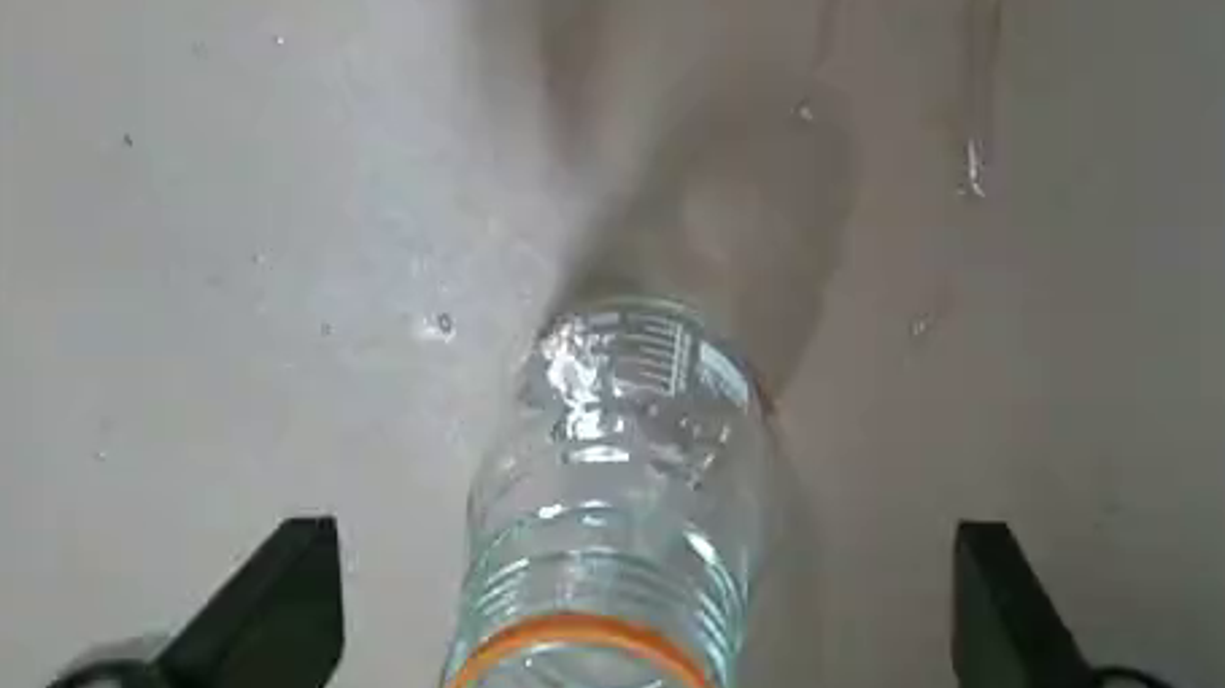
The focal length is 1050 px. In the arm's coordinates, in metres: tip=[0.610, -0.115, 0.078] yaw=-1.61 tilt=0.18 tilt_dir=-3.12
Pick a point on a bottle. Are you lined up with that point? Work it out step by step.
Bottle: at (611, 616)
Going straight down, the gripper lands at: (672, 325)
Offset right in the image ~ -0.006 m
Offset up in the image ~ -0.007 m
Image right, in the arm's axes = (cos(yaw), sin(yaw)) = (cos(-1.61), sin(-1.61)) = (-0.039, -0.999)
Image up, in the arm's axes = (-sin(yaw), cos(yaw)) = (0.999, -0.039)
Move = offset right * image right + offset up * image up = -0.006 * (-0.039, -0.999) + (-0.007) * (0.999, -0.039) = (-0.007, 0.006) m
Target = tip + move = (0.610, -0.115) + (-0.007, 0.006) = (0.603, -0.109) m
Length of the move = sqrt((-0.007)**2 + 0.006**2) = 0.009 m
Lined up (within 0.02 m)? 0.009 < 0.02, so yes
